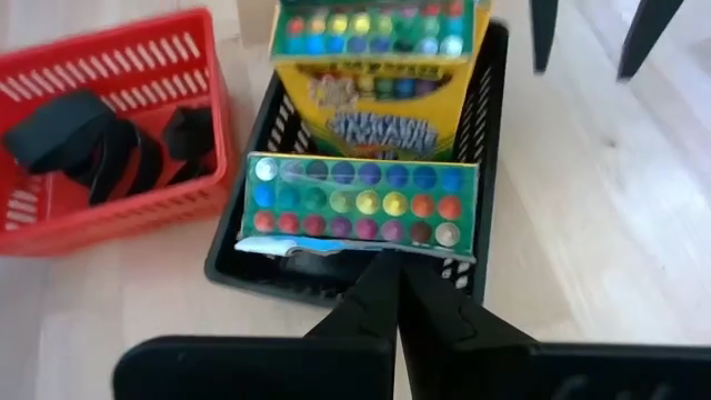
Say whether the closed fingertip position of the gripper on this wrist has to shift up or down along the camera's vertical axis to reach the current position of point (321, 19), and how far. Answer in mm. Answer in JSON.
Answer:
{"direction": "up", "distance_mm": 85}

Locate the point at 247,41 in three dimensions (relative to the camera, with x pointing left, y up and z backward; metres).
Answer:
(0.082, 0.120, -0.263)

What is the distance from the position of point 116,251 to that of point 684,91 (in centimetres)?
36.2

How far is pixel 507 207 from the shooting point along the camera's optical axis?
8.07 inches

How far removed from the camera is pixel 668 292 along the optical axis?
0.600 feet

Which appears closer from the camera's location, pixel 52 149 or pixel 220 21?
pixel 52 149

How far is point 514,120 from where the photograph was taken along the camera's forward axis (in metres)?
0.224

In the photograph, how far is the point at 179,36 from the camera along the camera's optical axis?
0.206 m

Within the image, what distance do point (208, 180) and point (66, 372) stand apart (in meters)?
0.136

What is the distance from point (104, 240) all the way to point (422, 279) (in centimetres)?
21.1

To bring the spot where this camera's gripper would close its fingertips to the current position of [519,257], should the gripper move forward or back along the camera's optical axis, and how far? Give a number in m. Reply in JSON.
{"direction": "forward", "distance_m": 0.085}

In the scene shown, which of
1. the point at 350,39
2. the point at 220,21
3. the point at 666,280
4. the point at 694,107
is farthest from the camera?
the point at 220,21

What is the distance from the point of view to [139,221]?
0.638 feet

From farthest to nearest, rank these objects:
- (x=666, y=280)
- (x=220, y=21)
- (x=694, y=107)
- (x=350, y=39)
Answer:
(x=220, y=21), (x=694, y=107), (x=666, y=280), (x=350, y=39)

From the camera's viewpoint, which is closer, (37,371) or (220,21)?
(37,371)

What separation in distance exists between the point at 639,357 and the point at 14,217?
290 millimetres

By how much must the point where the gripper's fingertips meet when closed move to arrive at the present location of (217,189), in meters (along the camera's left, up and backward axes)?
(0.079, 0.026, -0.066)

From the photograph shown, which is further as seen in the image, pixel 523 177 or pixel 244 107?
pixel 244 107

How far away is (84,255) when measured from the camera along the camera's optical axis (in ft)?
0.704

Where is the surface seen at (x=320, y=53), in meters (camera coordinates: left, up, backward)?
(0.013, 0.052, -0.125)

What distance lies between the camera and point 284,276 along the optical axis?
197mm

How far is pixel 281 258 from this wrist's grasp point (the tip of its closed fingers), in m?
0.106

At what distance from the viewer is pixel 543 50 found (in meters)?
0.144

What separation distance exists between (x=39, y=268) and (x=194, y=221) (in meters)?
0.097

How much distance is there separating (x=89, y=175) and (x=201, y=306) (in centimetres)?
10.3

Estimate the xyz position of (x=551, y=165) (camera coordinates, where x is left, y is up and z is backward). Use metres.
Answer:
(-0.114, 0.023, -0.212)

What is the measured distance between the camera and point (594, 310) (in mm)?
183
